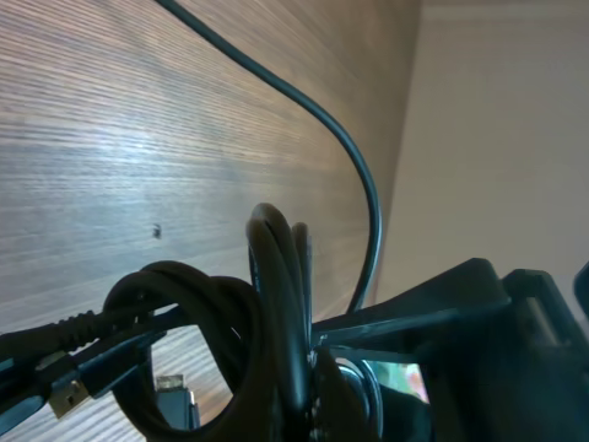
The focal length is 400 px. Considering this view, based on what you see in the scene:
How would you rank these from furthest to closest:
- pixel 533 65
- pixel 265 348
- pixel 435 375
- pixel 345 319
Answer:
1. pixel 533 65
2. pixel 435 375
3. pixel 345 319
4. pixel 265 348

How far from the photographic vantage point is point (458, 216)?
0.89m

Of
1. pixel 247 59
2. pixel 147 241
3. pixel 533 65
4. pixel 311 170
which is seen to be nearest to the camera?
pixel 147 241

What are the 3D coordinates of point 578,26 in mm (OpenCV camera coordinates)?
(554, -379, 760)

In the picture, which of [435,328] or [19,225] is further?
[19,225]

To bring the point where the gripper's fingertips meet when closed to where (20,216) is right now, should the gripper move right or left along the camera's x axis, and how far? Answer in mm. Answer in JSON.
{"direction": "left", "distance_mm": 138}

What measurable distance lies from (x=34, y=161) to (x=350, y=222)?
21.33 inches

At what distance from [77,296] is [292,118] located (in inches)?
11.19

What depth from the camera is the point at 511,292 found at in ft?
0.52

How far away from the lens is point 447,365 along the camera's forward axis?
0.17 meters

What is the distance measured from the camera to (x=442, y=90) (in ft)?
2.88

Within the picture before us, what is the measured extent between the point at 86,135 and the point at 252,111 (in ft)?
0.56

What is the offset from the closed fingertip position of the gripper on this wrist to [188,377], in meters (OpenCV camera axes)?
(-0.093, 0.103, 0.254)

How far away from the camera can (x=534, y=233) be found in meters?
0.83

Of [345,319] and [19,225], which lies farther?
[19,225]

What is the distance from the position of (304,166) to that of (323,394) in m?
0.43

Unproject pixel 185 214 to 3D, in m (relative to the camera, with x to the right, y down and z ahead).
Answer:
(-0.084, -0.005, 0.311)

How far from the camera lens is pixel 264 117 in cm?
38.6

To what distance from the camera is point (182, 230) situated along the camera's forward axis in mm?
311

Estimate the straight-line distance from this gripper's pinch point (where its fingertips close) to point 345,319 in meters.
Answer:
0.05

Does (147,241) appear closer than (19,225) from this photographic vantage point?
No

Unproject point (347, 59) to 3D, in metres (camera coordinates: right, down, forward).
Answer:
(0.074, -0.223, 0.549)

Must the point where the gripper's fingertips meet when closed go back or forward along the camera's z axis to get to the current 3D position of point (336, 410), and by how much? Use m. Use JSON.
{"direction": "back", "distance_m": 0.032}

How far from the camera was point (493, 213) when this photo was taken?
2.809ft

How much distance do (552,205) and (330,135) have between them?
1.830 feet

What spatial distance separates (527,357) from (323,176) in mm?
421

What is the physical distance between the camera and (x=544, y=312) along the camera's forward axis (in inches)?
5.93
